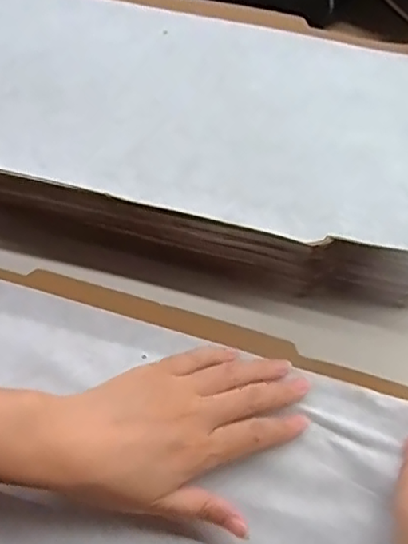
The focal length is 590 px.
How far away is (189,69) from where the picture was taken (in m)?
0.45

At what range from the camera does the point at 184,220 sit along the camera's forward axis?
1.327 ft

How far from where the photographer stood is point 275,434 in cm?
37.1

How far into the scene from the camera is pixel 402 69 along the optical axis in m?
0.46

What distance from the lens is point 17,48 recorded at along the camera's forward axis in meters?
0.43

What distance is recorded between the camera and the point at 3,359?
0.39 metres

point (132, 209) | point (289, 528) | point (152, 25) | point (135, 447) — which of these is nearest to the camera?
point (135, 447)

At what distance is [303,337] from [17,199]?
22.7cm

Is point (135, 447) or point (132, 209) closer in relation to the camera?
point (135, 447)

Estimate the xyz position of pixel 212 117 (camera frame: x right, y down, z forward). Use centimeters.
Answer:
(0.5, -10.8, 42.8)

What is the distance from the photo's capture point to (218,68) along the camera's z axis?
1.473 feet

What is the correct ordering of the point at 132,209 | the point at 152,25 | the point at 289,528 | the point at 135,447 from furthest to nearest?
1. the point at 152,25
2. the point at 132,209
3. the point at 289,528
4. the point at 135,447

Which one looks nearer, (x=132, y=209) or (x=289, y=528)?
(x=289, y=528)

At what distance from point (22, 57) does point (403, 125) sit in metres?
0.27

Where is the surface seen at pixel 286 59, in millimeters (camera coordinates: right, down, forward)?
(60, -157, 459)

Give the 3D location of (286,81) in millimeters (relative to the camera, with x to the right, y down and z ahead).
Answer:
(59, -137, 447)

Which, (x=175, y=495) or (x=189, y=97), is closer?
(x=175, y=495)

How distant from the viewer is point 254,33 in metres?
0.47

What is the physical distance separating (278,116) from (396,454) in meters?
0.24

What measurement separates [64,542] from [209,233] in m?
0.22

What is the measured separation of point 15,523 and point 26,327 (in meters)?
0.13

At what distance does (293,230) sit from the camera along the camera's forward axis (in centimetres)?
39.6

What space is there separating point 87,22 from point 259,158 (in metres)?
0.17
